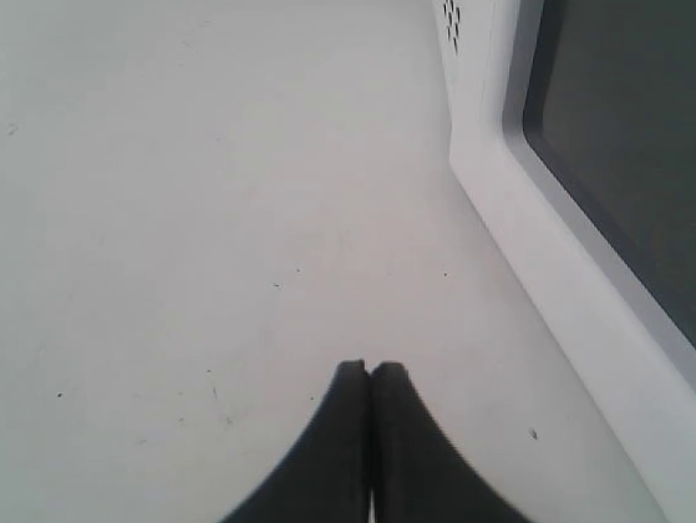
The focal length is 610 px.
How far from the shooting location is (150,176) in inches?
15.97

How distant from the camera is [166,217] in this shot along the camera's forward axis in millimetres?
375

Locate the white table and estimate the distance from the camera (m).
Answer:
[153,222], 0.372 m

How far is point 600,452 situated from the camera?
0.839 feet

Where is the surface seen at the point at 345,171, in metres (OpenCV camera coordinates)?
(-0.002, -0.060, 0.406)

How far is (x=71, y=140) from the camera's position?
0.438m

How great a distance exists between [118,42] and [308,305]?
14.48 inches

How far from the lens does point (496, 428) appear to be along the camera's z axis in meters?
0.265

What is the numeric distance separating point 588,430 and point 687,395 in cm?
7.0

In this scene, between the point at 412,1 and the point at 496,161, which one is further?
the point at 412,1

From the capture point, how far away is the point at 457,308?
31.6 centimetres

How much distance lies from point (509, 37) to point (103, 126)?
0.987 feet

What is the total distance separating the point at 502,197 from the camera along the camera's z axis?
314 mm

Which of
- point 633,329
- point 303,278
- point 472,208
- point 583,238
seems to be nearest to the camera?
point 633,329

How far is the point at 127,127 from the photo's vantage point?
449 mm

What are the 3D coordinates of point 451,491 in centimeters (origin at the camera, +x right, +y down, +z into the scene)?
(1.2, 2.8, 7.5)

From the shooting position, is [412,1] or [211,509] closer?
[211,509]

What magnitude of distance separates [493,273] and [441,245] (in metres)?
0.035
